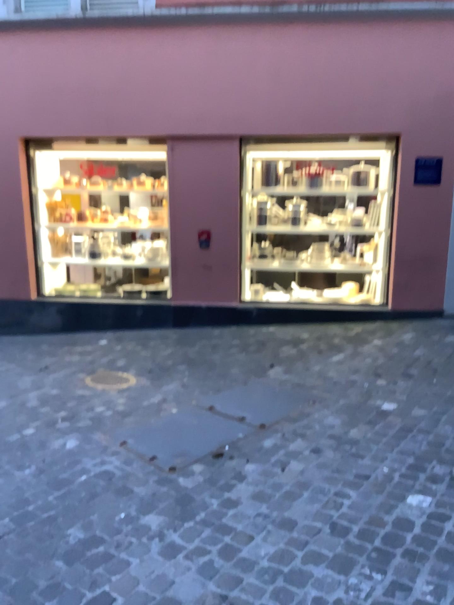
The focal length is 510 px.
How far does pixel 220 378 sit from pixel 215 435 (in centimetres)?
114

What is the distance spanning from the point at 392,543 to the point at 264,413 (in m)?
1.51

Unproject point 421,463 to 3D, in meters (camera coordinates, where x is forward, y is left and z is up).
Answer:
(2.55, -0.98, -0.84)

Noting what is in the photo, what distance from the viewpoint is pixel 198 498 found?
2365 millimetres

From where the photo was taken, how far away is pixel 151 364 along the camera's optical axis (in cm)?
477

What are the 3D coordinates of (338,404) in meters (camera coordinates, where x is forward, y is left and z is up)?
(3.45, -0.76, -0.74)

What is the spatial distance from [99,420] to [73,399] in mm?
558

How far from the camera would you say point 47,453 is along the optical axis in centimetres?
293

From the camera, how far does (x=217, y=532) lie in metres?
2.09

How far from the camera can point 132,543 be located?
6.72 ft

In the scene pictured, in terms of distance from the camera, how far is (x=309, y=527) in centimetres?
208

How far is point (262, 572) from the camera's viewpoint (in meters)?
1.82

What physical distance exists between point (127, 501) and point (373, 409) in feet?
5.67

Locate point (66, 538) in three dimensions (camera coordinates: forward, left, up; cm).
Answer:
(211, 66, -101)

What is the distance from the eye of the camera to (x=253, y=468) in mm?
2633

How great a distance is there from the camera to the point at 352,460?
2.63 meters
